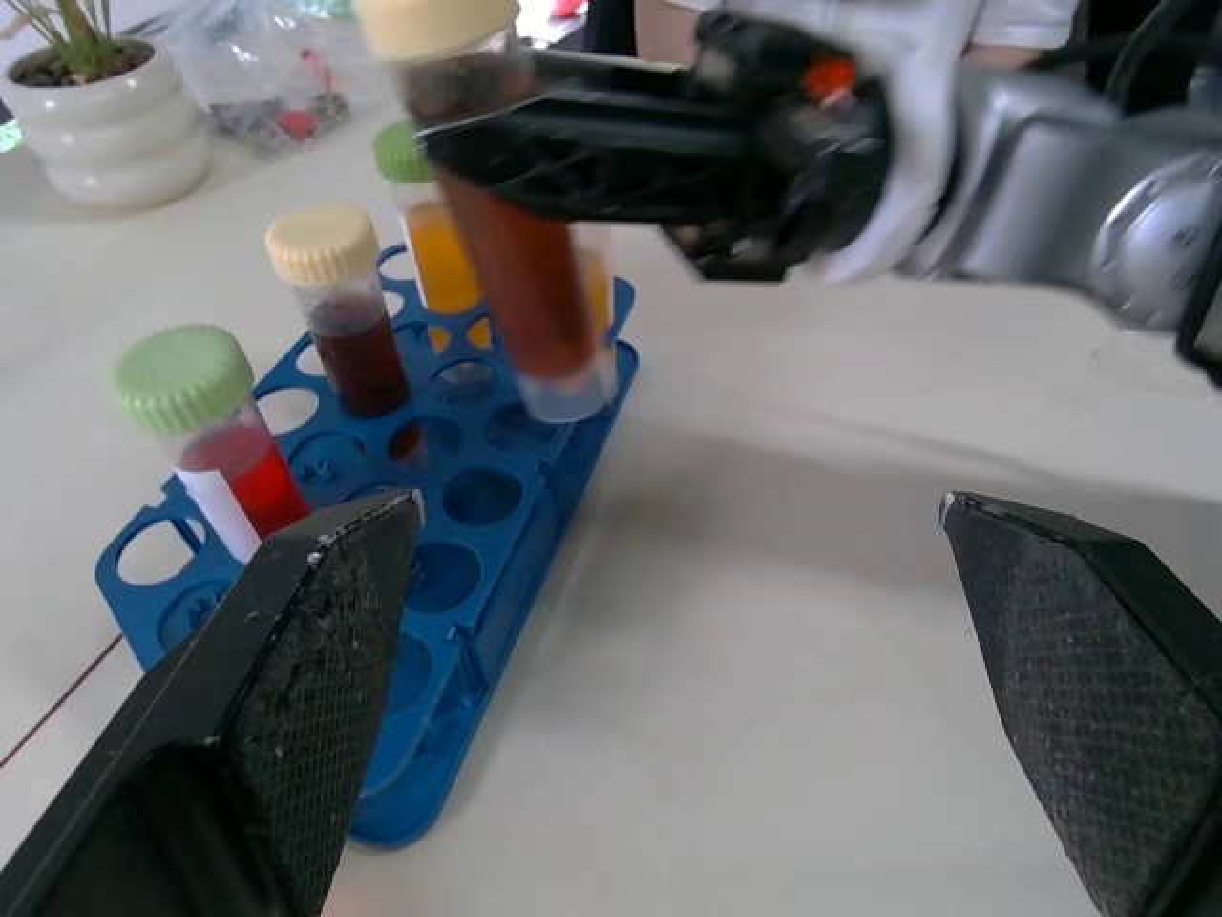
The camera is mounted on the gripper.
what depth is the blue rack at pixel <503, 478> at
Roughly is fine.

About 11 in from the camera.

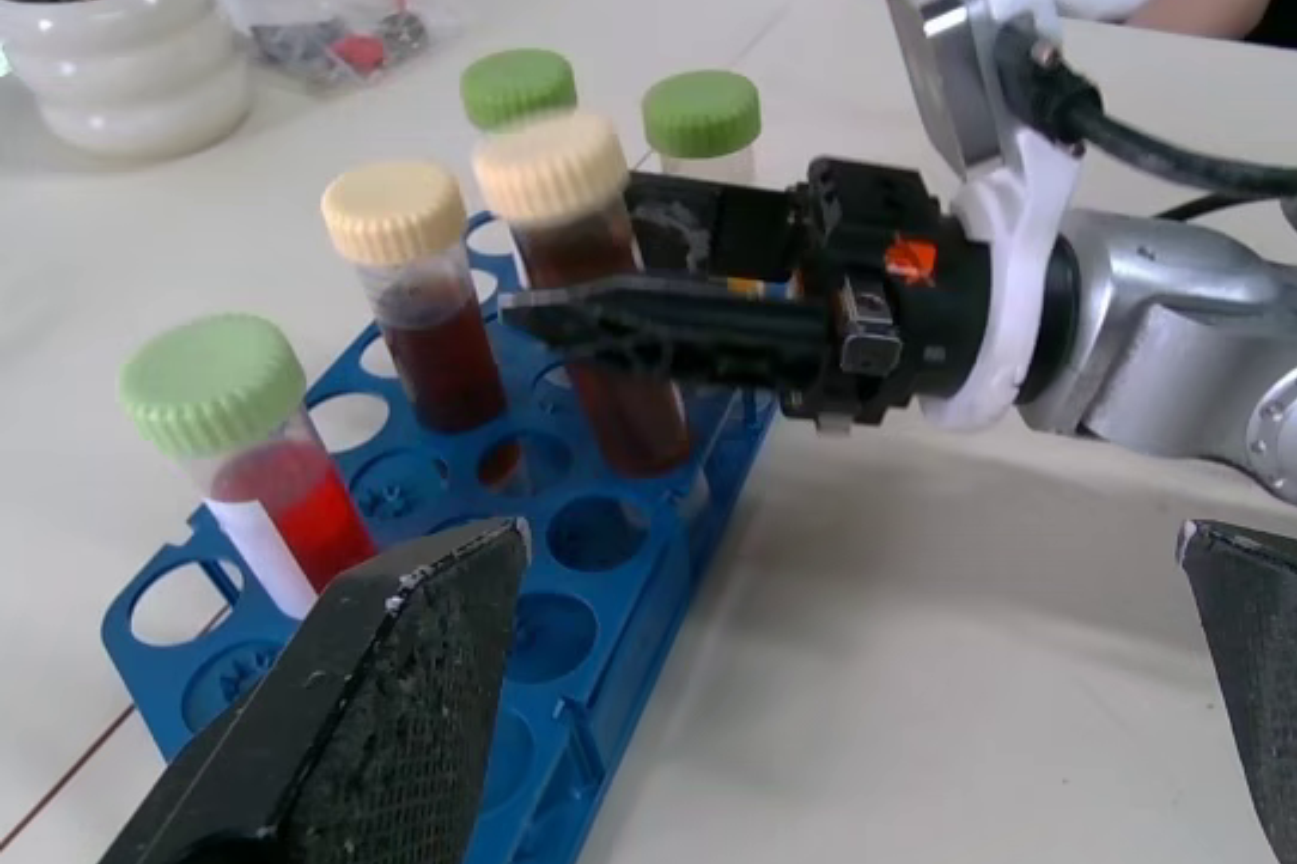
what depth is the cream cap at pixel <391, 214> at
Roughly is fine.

About 9 in from the camera.

